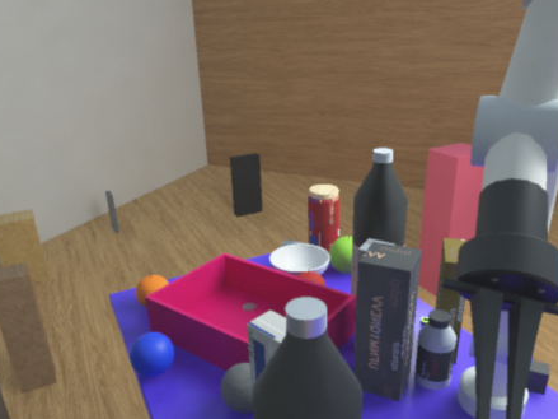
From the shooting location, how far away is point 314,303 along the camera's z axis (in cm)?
35.3

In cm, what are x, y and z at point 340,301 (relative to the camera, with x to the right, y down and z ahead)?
(10.5, 15.9, 81.4)

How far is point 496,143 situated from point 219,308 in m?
0.621

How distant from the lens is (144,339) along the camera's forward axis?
0.724m

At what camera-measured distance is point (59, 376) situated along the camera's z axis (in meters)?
2.062

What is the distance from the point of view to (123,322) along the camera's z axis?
2.892ft

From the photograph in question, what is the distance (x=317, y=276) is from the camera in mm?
902

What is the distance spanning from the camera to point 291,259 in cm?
105.5

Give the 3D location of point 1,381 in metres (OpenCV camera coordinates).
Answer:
(-1.188, 0.741, 2.046)

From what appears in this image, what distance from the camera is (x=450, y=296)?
2.298 ft

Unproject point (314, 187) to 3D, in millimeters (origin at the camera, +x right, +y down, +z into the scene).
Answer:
(81, -46, 1087)

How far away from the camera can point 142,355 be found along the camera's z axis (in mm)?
708

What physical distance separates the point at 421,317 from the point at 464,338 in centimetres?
8.5

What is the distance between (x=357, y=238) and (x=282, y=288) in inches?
7.39

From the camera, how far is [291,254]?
105.8 centimetres
